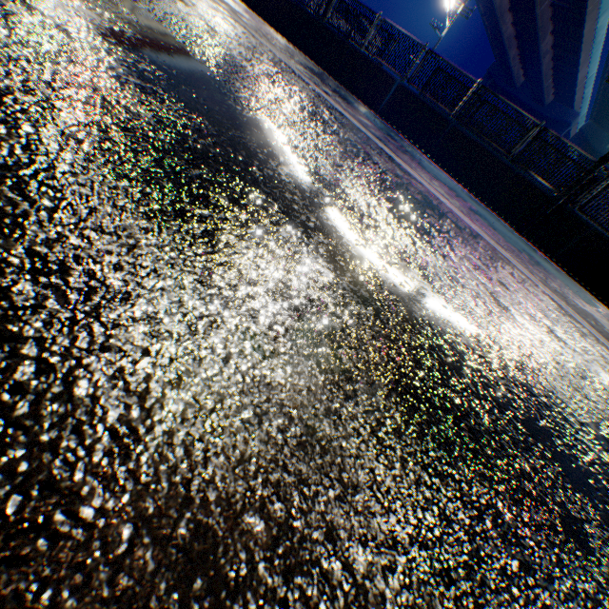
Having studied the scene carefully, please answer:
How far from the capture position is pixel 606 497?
121cm

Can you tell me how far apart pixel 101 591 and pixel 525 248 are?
30.9ft

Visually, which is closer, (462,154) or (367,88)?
(462,154)

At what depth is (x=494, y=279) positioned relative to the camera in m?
2.92

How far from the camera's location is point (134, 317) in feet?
2.07

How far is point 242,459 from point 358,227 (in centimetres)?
148

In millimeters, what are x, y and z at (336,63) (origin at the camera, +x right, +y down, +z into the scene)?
(1370, -10367, 13086)

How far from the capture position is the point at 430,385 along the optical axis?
3.48ft

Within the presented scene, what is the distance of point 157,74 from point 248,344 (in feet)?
5.89

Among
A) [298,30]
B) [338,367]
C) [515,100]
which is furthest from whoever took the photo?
[515,100]

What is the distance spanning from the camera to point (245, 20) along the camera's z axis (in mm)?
8312

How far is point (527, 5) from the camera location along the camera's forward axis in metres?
27.0

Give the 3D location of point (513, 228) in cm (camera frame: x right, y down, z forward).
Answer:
(691, -250, 1008)

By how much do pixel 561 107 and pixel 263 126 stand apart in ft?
214

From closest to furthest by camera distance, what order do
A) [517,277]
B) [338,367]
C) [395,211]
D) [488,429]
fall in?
[338,367] < [488,429] < [395,211] < [517,277]

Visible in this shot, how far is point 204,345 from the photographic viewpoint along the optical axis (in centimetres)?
68

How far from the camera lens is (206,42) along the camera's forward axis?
10.3ft

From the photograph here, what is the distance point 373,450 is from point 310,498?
22cm

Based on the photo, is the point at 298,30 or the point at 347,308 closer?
the point at 347,308

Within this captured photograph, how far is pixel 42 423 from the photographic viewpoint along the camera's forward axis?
44cm

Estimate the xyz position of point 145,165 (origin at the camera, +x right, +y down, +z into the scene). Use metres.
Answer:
(-0.54, -0.47, 1.03)

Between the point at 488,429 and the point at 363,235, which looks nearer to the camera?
the point at 488,429

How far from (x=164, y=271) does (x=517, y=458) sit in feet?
4.19
